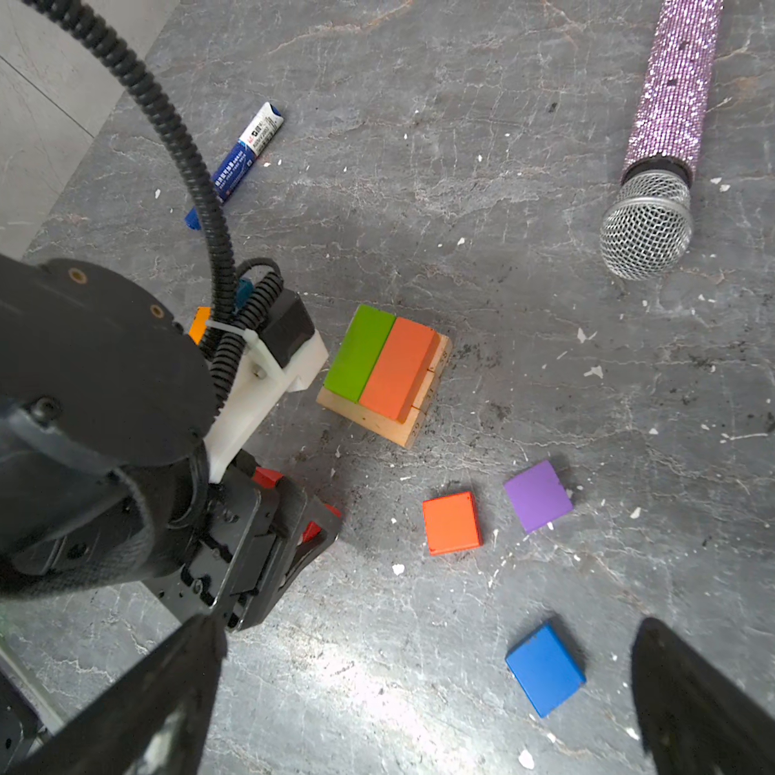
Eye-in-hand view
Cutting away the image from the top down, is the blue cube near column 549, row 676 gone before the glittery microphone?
No
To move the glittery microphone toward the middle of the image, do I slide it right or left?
Left
